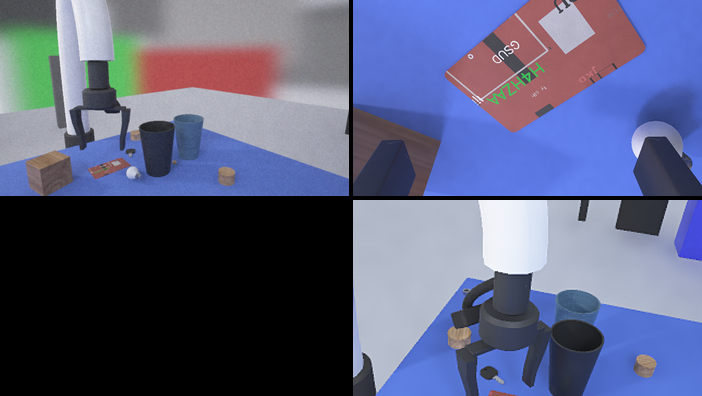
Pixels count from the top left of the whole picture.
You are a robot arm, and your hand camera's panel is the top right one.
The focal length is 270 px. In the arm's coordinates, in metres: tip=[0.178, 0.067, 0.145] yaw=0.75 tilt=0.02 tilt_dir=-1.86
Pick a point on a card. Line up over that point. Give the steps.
Card: pixel (545, 58)
Spot straight below the gripper: (525, 78)
Offset right in the picture ~ 0.009 m
Offset up in the picture ~ 0.012 m
Picture right, in the arm's axes = (cos(yaw), sin(yaw)) = (cos(0.75), sin(0.75)) = (0.732, 0.682)
Picture up, in the arm's axes = (-sin(yaw), cos(yaw)) = (-0.682, 0.732)
Move = offset right * picture right + offset up * picture up = 0.009 * (0.732, 0.682) + 0.012 * (-0.682, 0.732) = (-0.002, 0.015) m
New position = tip + move = (0.178, 0.067) + (-0.002, 0.015) = (0.176, 0.082) m
Length of the move = sqrt((-0.002)**2 + 0.015**2) = 0.015 m
Lined up before moving (within 0.02 m)? 0.015 < 0.02, so yes
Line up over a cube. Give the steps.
Cube: pixel (387, 129)
Spot straight below the gripper: (525, 78)
Offset right in the picture ~ -0.077 m
Offset up in the picture ~ -0.031 m
Picture right, in the arm's axes = (cos(yaw), sin(yaw)) = (cos(0.75), sin(0.75)) = (0.732, 0.682)
Picture up, in the arm's axes = (-sin(yaw), cos(yaw)) = (-0.682, 0.732)
Move = offset right * picture right + offset up * picture up = -0.077 * (0.732, 0.682) + (-0.031) * (-0.682, 0.732) = (-0.035, -0.075) m
New position = tip + move = (0.178, 0.067) + (-0.035, -0.075) = (0.143, -0.008) m
Length of the move = sqrt((-0.035)**2 + (-0.075)**2) = 0.083 m
Lined up before moving (within 0.02 m)? 0.083 >= 0.02, so no
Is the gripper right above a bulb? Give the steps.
Bulb: pixel (659, 131)
Spot straight below the gripper: (525, 78)
Offset right in the picture ~ 0.069 m
Offset up in the picture ~ -0.022 m
Picture right, in the arm's axes = (cos(yaw), sin(yaw)) = (cos(0.75), sin(0.75)) = (0.732, 0.682)
Picture up, in the arm's axes = (-sin(yaw), cos(yaw)) = (-0.682, 0.732)
Move = offset right * picture right + offset up * picture up = 0.069 * (0.732, 0.682) + (-0.022) * (-0.682, 0.732) = (0.066, 0.031) m
New position = tip + move = (0.178, 0.067) + (0.066, 0.031) = (0.244, 0.098) m
Length of the move = sqrt(0.066**2 + 0.031**2) = 0.073 m
Lined up (within 0.02 m)? 0.073 >= 0.02, so no
